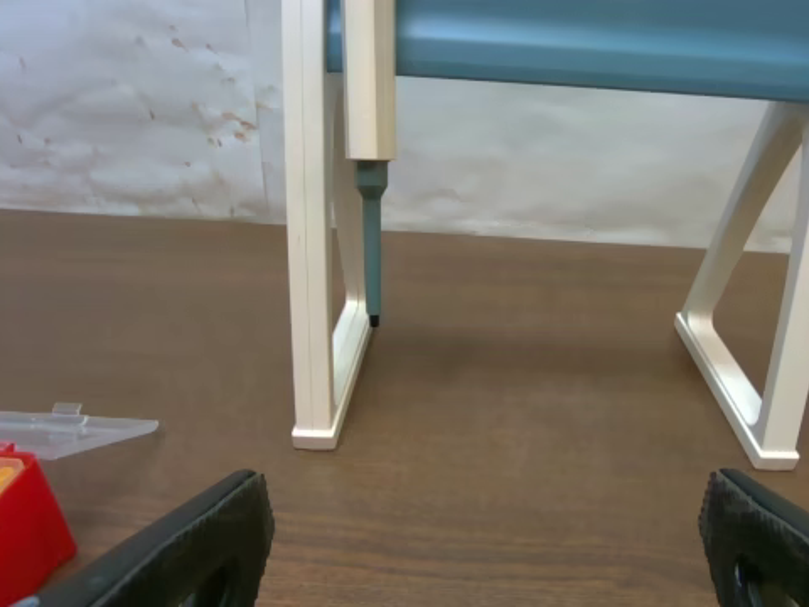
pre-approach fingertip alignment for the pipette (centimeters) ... left by 5.7, then up by 1.7
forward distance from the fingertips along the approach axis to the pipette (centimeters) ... 18.0
